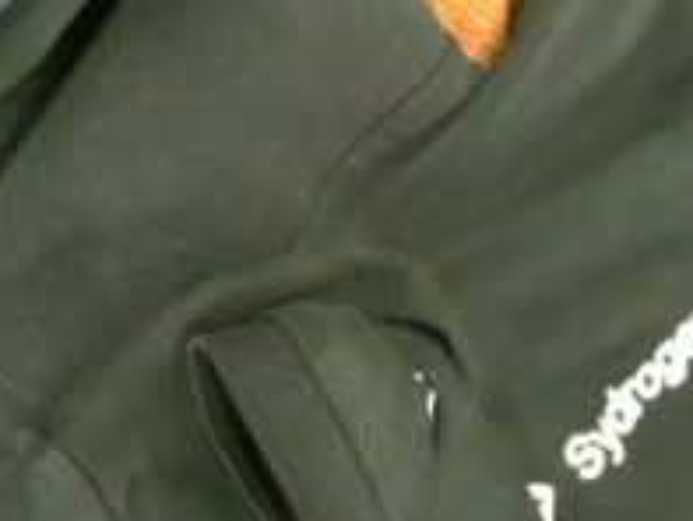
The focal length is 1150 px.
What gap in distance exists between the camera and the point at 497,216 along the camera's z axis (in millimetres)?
269

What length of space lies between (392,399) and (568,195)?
94mm

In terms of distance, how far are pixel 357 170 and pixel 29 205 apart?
7.0cm

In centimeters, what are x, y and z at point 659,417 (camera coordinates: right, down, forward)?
(8.2, 4.2, 30.8)

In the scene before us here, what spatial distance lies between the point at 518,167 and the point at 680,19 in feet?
0.211

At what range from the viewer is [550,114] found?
0.275m

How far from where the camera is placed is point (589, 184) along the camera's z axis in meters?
0.283

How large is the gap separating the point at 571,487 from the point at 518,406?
0.094 feet

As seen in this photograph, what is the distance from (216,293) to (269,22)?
5.4 centimetres

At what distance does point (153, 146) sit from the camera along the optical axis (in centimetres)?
22.0

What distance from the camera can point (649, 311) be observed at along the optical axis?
0.303m

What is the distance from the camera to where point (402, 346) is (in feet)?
0.760

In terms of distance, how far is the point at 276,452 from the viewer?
201mm

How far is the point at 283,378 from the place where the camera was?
7.98 inches

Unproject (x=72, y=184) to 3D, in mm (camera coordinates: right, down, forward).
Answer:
(-52, -14, 214)

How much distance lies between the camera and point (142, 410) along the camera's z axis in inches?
8.21

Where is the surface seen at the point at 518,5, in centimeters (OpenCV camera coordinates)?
(3.9, -5.8, 27.1)
